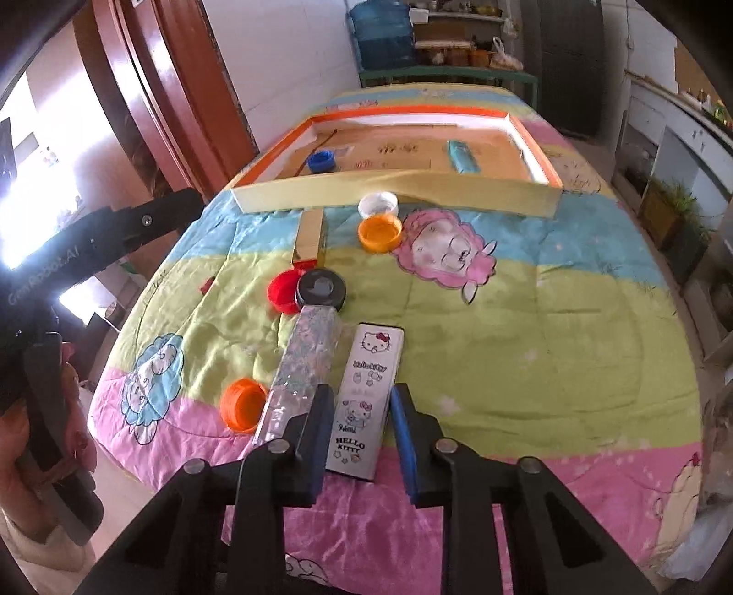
Next, the distance between the spot at (418, 478) and the white Hello Kitty box located at (374, 362). (Unit: centimetres) Roughly is fine.
Straight line: 6 centimeters.
Please compute the straight-line distance between the gold box located at (309, 238) and the teal tube located at (462, 156). (Unit: centimetres) Roughly is fine.
Best guess: 17 centimeters.
30 centimeters — is the shallow cardboard tray located at (397, 188) closer than that to the camera? Yes or no?
Yes
Which sits in front relative to the camera, the gold box located at (309, 238) or the white Hello Kitty box located at (374, 362)?
Going with the white Hello Kitty box.
How far from the camera would you say the spot at (488, 399) is in centimetres? Roughly is fine.
Around 12 centimeters.
distance camera the black lid located at (321, 289)
(Unit: centimetres) Roughly is fine.
Maybe 16 centimeters.
Guess how far the teal tube located at (462, 156) is from the lens. (Unit: centimetres) Roughly is fine.
That's 23 centimeters.
Would the blue cap located at (321, 161) be more than 10 centimeters from the camera in this shot? Yes or no?
Yes
